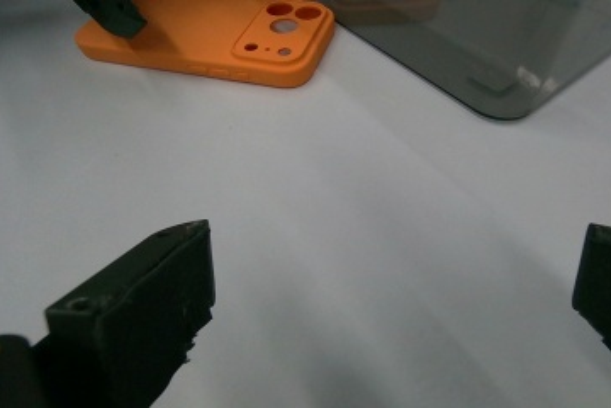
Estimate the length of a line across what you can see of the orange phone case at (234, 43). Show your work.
Physical size: about 15.3 cm
Endpoints: (77, 43), (328, 43)
Apparent size = 328 - 77 = 251 px
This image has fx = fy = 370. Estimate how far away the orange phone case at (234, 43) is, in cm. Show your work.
Distance from the camera = focal length * physical size / apparent size = 370 * 15.3 / 251 = 22.6 cm
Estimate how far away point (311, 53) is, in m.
0.211
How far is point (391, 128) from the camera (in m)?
0.192
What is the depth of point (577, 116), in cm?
19.6
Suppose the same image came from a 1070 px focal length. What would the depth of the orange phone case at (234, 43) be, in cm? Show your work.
Distance from the camera = focal length * physical size / apparent size = 1070 * 15.3 / 251 = 65.2 cm
